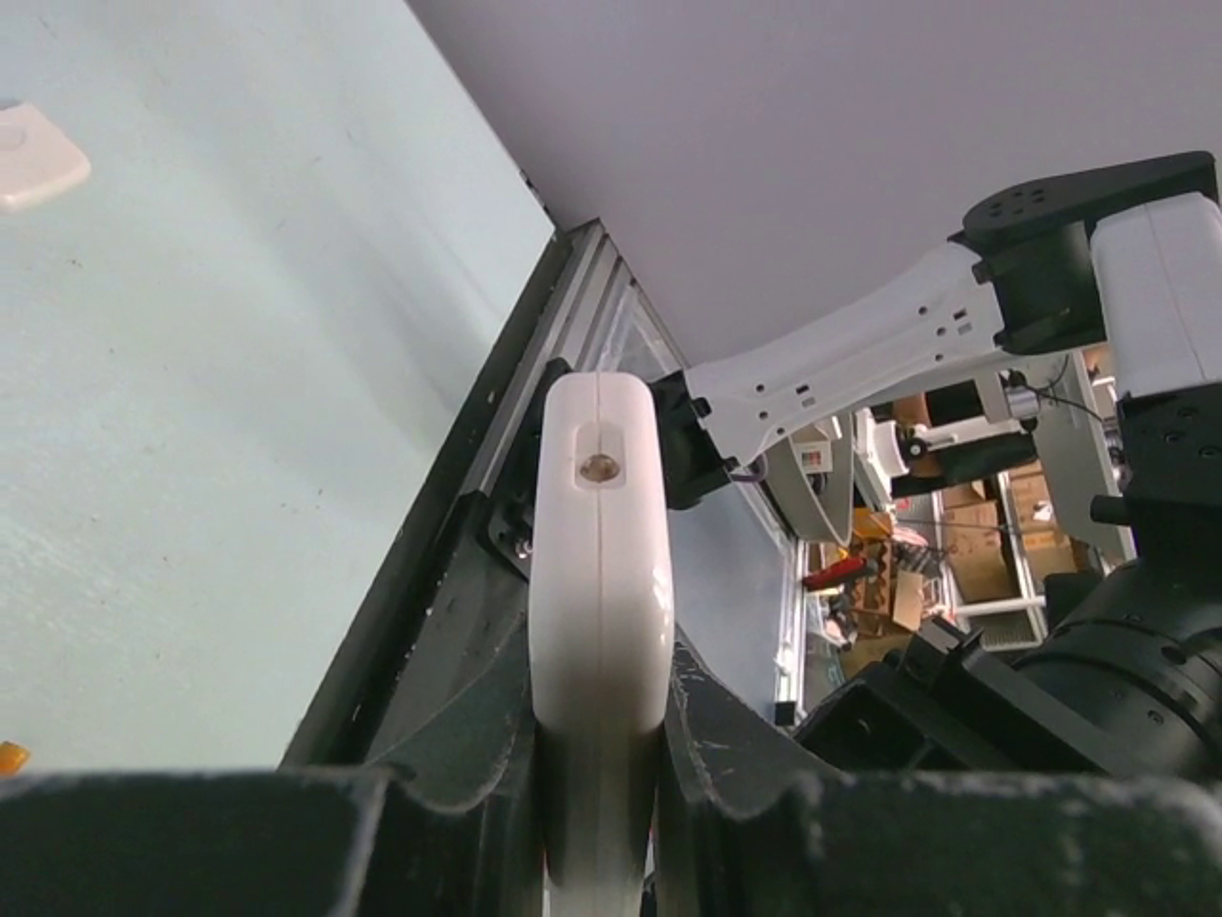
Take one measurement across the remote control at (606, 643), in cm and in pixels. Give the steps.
True size ≈ 1.7 cm
Edge pixels: (529, 643), (673, 643)
Apparent size = 673 - 529 = 144 px
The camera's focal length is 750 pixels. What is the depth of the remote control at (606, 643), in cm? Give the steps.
Depth = focal length · true size / apparent size = 750 · 1.7 / 144 = 8.9 cm
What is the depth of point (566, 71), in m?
0.67
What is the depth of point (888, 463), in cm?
115.0
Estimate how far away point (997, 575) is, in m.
2.32
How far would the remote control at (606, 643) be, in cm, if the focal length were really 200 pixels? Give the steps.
Depth = focal length · true size / apparent size = 200 · 1.7 / 144 = 2.4 cm
